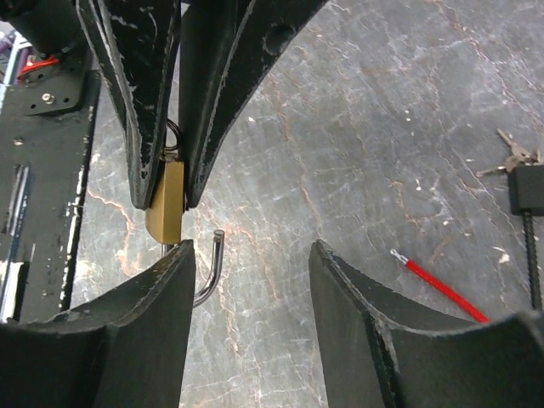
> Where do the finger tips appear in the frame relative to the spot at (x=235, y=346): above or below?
above
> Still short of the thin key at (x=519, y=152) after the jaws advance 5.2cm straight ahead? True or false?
true
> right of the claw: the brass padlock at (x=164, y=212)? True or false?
false
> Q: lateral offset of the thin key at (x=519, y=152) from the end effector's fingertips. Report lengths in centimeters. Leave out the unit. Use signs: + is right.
19.2
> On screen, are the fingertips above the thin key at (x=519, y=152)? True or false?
false
